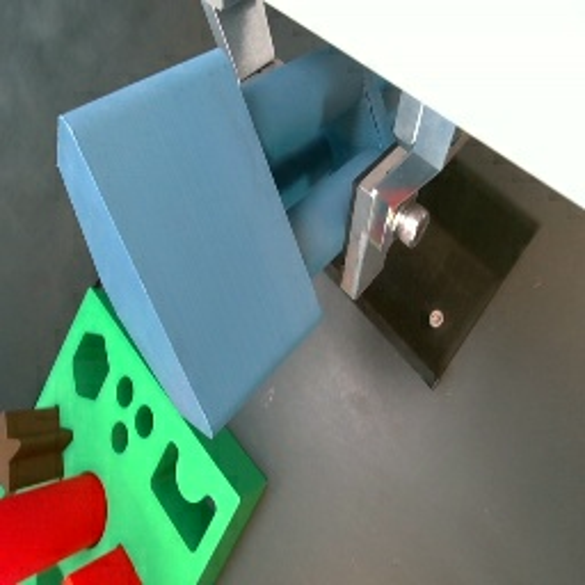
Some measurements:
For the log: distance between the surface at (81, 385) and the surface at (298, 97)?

It's about 34.8 centimetres.

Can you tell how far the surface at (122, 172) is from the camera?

The surface at (122, 172) sits about 8.6 centimetres away.

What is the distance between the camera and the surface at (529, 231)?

Estimated at 23.4 centimetres.

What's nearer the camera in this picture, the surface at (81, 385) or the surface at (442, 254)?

Looks like the surface at (442, 254).

